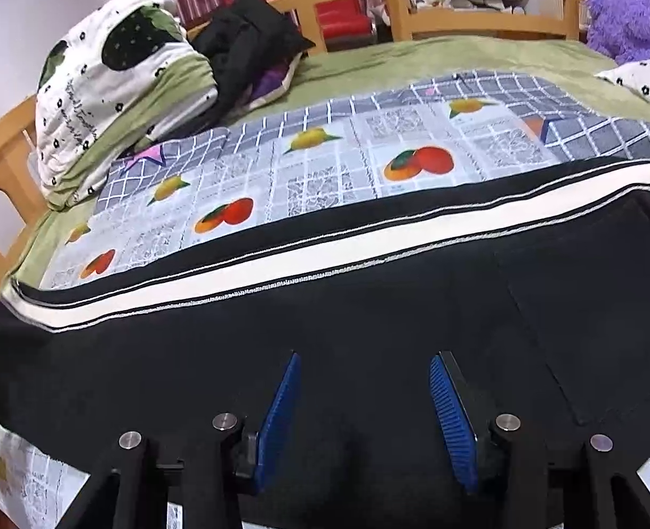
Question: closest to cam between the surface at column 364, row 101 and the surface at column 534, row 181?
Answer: Looks like the surface at column 534, row 181.

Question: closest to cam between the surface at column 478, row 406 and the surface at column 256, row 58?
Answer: Looks like the surface at column 478, row 406.

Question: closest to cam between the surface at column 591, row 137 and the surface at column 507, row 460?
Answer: Looks like the surface at column 507, row 460.

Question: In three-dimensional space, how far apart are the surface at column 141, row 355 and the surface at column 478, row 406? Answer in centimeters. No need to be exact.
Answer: Just about 29 centimetres.

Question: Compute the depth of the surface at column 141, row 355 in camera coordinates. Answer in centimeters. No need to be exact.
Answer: It's 27 centimetres away.

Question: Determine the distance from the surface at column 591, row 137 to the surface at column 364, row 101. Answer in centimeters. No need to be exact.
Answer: I'd say 39 centimetres.

